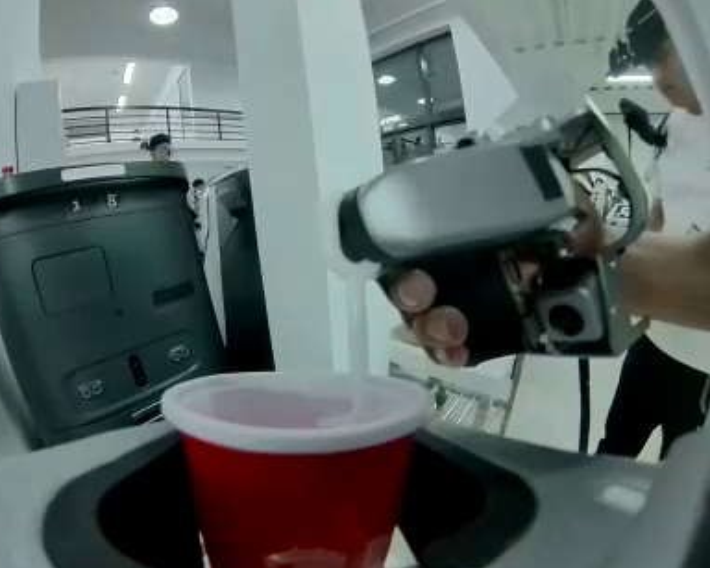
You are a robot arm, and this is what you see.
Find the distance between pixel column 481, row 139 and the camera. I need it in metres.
0.152 meters.
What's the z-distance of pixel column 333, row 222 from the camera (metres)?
Roughly 0.082 meters from the viewpoint.
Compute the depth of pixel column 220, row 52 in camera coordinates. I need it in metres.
Close to 3.624 meters.
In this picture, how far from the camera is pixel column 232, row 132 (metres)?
Estimated at 4.317 meters.
